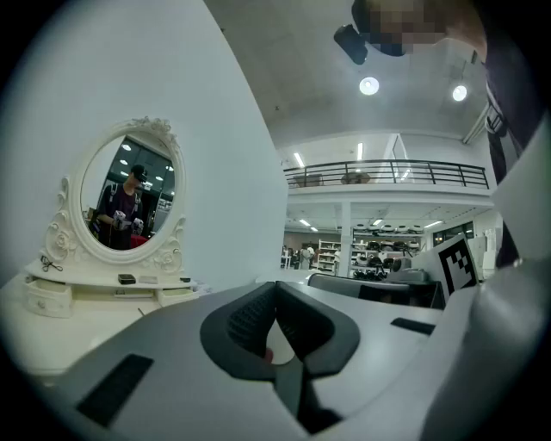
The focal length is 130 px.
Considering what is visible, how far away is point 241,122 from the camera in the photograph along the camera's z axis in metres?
1.029

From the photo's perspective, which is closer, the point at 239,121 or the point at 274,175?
the point at 239,121

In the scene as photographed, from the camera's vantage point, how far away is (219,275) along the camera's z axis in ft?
2.888

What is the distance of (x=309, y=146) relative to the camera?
15.728 ft

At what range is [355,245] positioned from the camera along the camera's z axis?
3056 millimetres

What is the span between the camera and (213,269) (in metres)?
0.836

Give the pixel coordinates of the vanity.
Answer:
[87,294]

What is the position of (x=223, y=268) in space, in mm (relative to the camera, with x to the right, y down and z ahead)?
(-390, 376, 920)

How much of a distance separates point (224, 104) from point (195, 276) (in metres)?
1.302

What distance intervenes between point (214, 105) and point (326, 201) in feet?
10.882

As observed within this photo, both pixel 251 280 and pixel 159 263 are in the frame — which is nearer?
pixel 159 263

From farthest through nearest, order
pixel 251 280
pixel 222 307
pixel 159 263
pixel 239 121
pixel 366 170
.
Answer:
1. pixel 366 170
2. pixel 251 280
3. pixel 239 121
4. pixel 159 263
5. pixel 222 307

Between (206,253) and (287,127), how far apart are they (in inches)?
208.65

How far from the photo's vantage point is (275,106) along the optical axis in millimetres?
3859

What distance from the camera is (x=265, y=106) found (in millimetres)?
3912

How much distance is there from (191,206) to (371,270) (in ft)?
12.460

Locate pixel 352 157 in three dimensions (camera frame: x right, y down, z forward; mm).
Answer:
(3190, -2541, 4622)

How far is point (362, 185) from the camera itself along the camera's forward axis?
3.053m
